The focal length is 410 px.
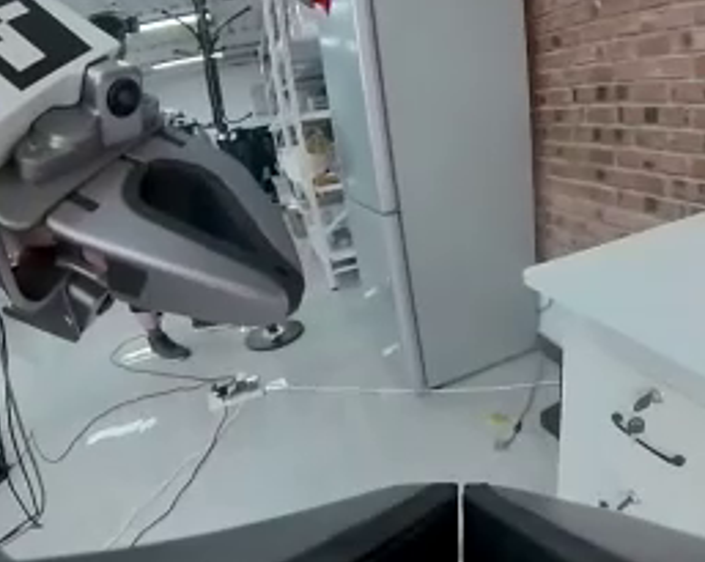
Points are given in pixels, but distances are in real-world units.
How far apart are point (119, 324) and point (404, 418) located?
224.3 cm

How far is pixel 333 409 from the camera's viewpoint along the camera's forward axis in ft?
5.024

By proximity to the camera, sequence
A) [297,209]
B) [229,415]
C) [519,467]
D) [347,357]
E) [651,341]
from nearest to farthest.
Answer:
[651,341], [519,467], [229,415], [347,357], [297,209]

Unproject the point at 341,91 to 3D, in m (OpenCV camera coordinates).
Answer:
(-0.054, -0.622, 1.330)

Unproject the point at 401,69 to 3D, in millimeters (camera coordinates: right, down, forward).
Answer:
(118, -597, 1102)

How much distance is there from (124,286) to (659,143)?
114.2 cm

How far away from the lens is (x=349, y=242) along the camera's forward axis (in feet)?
8.767

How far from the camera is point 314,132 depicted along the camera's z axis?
8.039ft

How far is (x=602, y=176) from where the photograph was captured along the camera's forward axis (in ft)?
3.503

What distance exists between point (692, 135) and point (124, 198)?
1.087 metres

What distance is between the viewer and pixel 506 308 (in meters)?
1.462

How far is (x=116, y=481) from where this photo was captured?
139.0 centimetres

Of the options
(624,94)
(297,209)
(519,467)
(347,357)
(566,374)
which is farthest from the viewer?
(297,209)

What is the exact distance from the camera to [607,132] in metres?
1.003

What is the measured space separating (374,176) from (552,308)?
0.835 metres

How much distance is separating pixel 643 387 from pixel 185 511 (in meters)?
1.322

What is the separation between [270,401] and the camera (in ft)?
5.445

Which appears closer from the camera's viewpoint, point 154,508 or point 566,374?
point 566,374

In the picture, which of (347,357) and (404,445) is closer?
(404,445)

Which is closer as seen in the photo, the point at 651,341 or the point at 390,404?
the point at 651,341

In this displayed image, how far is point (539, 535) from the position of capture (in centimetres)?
6.9

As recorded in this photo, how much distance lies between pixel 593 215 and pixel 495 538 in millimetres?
1309

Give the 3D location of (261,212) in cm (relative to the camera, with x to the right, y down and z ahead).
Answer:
(-4.4, -3.3, 20.4)
